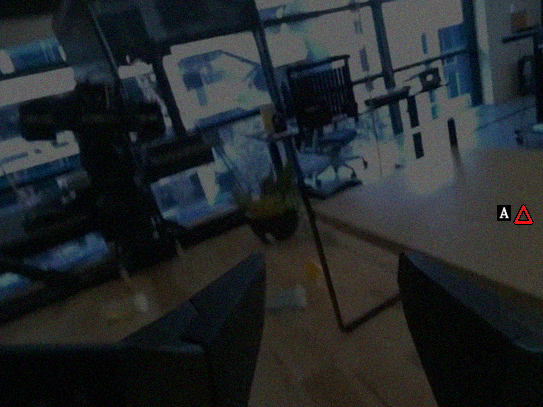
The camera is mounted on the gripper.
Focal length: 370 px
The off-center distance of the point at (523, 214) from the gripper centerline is 13.4 cm to the right.
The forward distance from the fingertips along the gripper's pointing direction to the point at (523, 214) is 12.6 cm.
